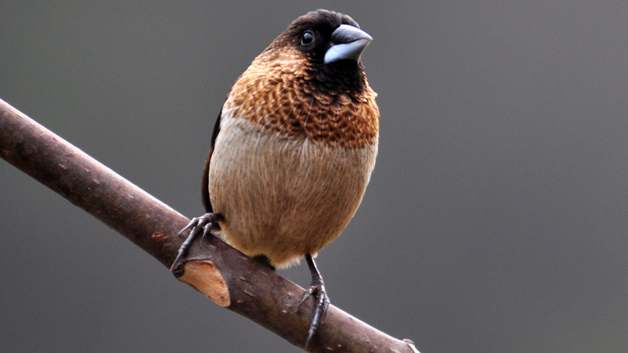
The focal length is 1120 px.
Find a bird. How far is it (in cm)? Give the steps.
Pixel: (292, 150)
Endpoints: (305, 347), (332, 11)
Size in pixels = sqrt((332 - 305)**2 + (347 - 11)**2) = 337 px
Actual size ~ 9.5 cm
Distance = focal length * actual size / size in pixels = 1120 * 9.5 / 337 = 31.6 cm
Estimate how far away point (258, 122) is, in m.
0.311
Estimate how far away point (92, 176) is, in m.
0.304
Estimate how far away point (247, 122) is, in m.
0.313
